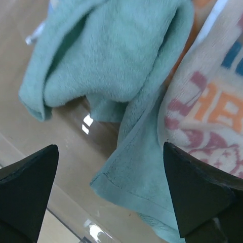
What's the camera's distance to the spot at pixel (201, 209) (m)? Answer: 0.084
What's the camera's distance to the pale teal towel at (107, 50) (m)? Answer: 0.126
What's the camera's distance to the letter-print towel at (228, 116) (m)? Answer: 0.199
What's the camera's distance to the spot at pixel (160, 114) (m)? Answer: 0.164
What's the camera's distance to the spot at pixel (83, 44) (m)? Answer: 0.128
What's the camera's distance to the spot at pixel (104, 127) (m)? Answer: 0.228
